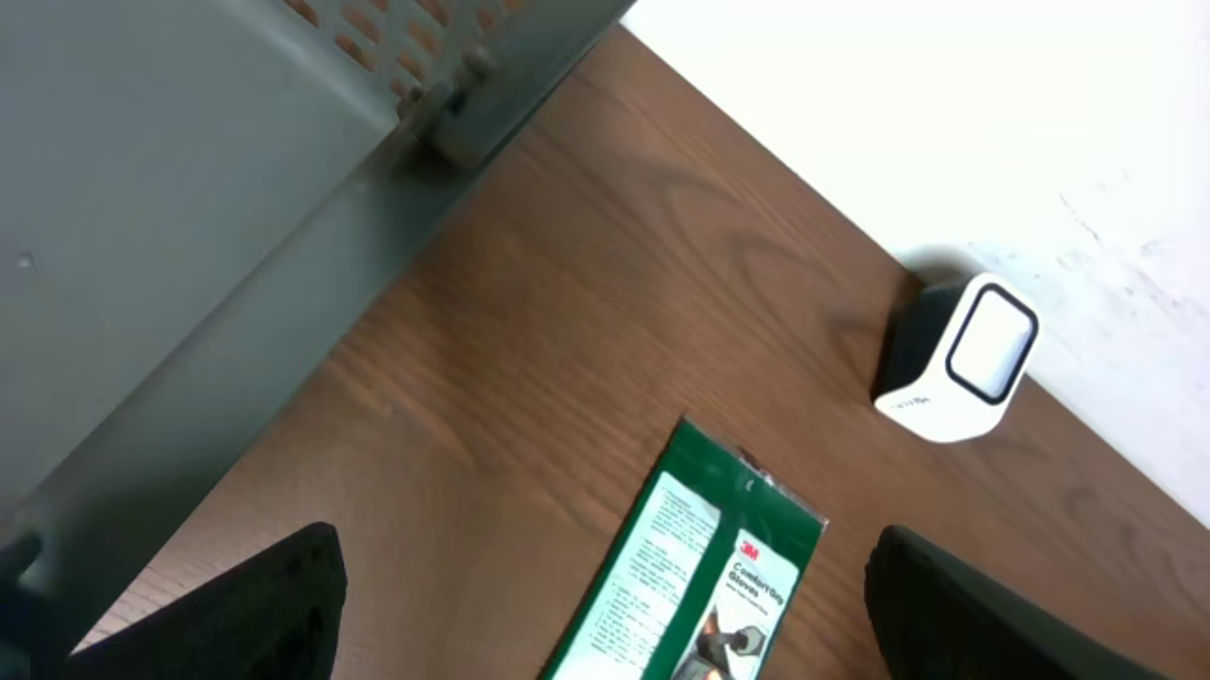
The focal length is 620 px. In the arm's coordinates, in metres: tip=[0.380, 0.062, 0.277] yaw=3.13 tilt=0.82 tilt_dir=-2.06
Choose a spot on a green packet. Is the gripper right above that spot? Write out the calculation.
Green packet: pixel (694, 584)
Spot straight below the gripper: (382, 515)
Gap right in the image: about 0.198 m
Gap up in the image: about -0.045 m
Image right, in the arm's axes = (cos(yaw), sin(yaw)) = (cos(3.13), sin(3.13)) = (-1.000, 0.012)
Image up, in the arm's axes = (-sin(yaw), cos(yaw)) = (-0.012, -1.000)
Move = gap right * image right + gap up * image up = 0.198 * (-1.000, 0.012) + (-0.045) * (-0.012, -1.000) = (-0.197, 0.047) m
Target = tip + move = (0.380, 0.062) + (-0.197, 0.047) = (0.183, 0.109) m
Distance to move = sqrt((-0.197)^2 + 0.047^2) = 0.203 m
Lined up (within 0.02 m)? 0.203 >= 0.02, so no
